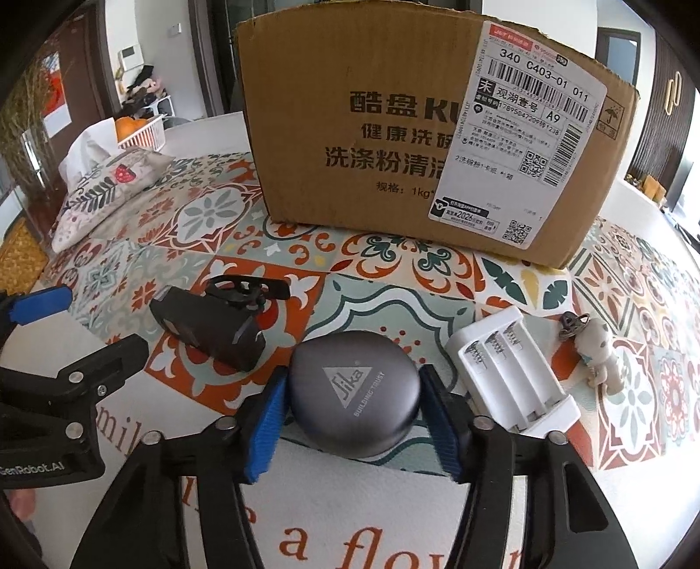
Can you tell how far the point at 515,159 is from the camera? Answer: 112 millimetres
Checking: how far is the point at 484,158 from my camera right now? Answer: 119 millimetres
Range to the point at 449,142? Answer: 118 millimetres
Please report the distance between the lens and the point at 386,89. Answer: 103 millimetres
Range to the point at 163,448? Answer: 58 millimetres
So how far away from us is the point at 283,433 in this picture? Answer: 113 millimetres
